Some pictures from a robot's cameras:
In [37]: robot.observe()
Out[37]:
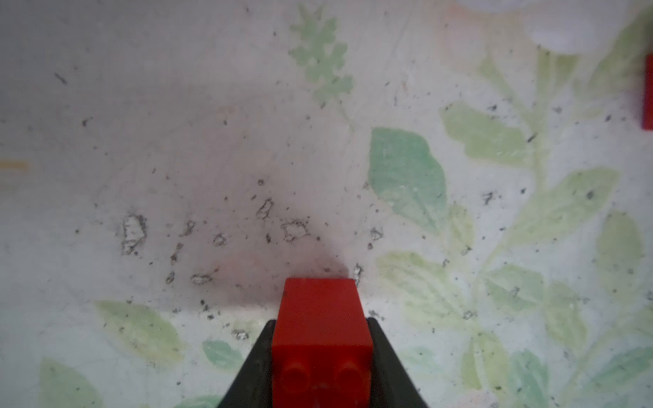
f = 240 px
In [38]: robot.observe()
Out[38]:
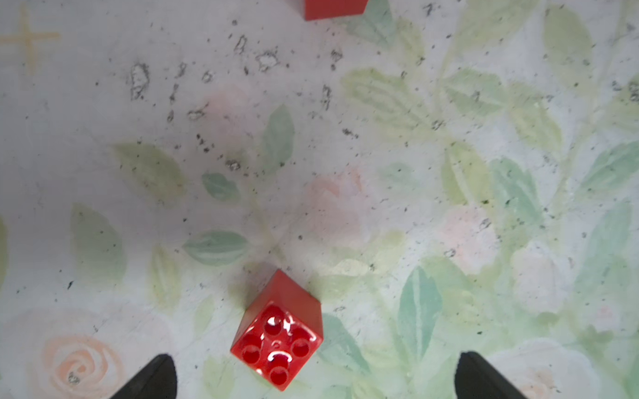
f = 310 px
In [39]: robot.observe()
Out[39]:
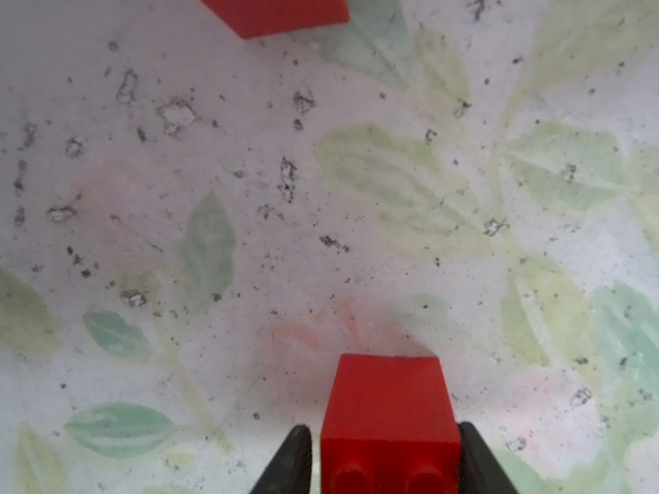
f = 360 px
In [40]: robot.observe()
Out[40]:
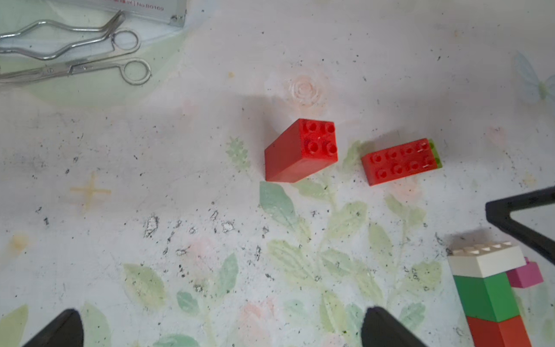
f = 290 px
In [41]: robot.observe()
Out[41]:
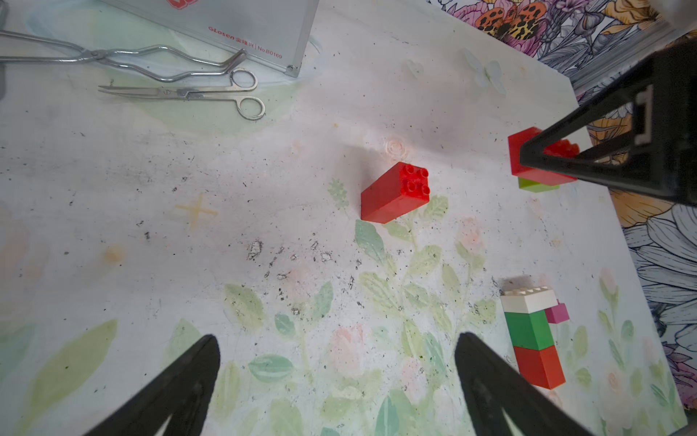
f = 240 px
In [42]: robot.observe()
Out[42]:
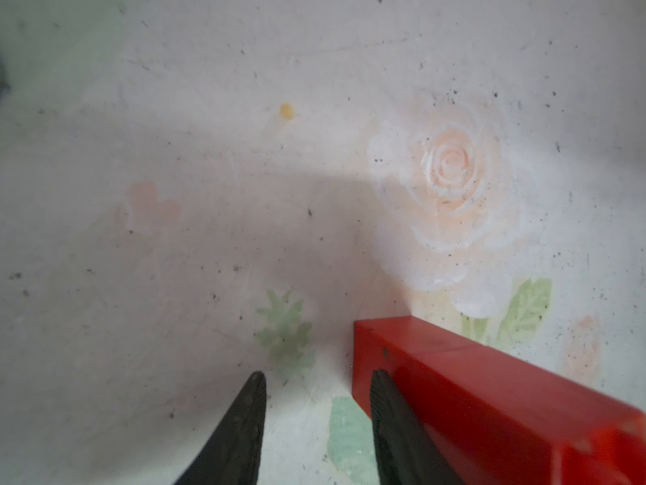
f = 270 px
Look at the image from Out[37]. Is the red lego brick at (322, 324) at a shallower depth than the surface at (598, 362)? Yep
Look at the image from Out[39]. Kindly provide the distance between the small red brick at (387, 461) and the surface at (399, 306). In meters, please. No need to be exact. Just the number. 0.04
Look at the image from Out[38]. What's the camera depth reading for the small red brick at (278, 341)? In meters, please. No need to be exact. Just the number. 0.15
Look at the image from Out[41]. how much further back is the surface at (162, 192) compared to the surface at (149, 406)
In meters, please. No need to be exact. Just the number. 0.15
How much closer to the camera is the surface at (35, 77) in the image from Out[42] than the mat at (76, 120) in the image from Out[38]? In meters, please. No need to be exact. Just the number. 0.09
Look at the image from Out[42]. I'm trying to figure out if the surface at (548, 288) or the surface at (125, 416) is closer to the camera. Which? surface at (125, 416)
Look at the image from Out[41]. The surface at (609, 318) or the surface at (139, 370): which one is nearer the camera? surface at (139, 370)
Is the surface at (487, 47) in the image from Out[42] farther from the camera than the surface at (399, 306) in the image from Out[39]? Yep
